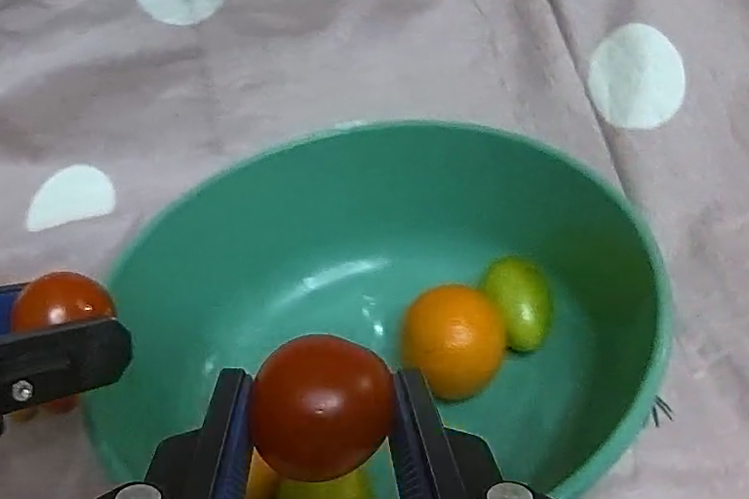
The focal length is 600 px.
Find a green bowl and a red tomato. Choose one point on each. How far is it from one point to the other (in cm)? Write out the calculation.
Green bowl: pixel (322, 233), depth ≈ 29.3 cm
Red tomato: pixel (322, 404), depth ≈ 10.6 cm
Gap in the image plane ≈ 3.0 cm
Depth gap = 29.3 - 10.6 = 18.7 cm
Straight-line distance = √(gap in the image plane² + depth gap²) = √(3.0² + 18.7²) = 18.9 cm
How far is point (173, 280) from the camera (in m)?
0.255
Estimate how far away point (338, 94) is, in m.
0.416
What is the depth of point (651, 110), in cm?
32.0
